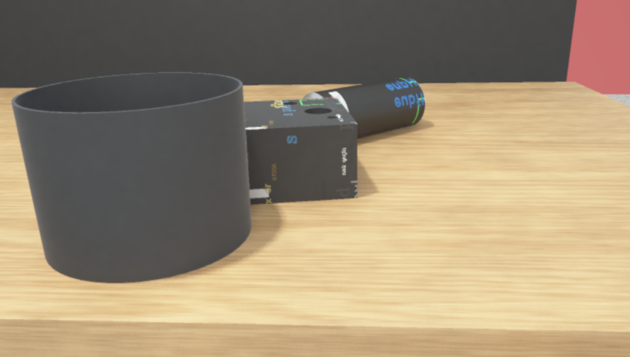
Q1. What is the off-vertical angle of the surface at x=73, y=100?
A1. Roughly 0°

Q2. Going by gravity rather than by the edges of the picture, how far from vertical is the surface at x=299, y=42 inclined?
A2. Roughly 0°

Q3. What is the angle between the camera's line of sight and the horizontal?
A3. Roughly 20°

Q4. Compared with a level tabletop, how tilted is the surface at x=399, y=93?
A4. Roughly 51°

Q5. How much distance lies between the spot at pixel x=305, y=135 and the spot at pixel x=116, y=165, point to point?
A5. Roughly 15 cm

